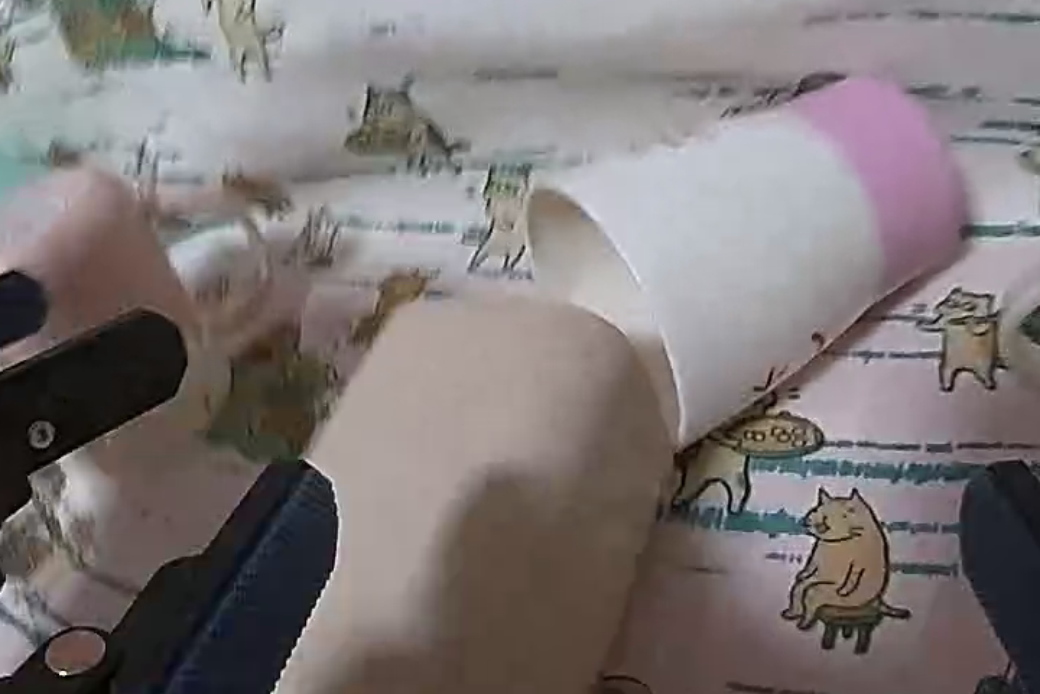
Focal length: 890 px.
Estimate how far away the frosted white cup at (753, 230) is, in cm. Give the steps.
Actual span ≈ 6.3 cm
Edge pixels: (689, 142), (833, 341)
Apparent span = sqrt((833 - 689)^2 + (341 - 142)^2) = 246 px
Depth = focal length * actual span / apparent span = 890 * 6.3 / 246 = 22.8 cm
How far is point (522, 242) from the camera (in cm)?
34.0
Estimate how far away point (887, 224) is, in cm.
23.2
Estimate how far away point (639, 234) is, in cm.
20.3
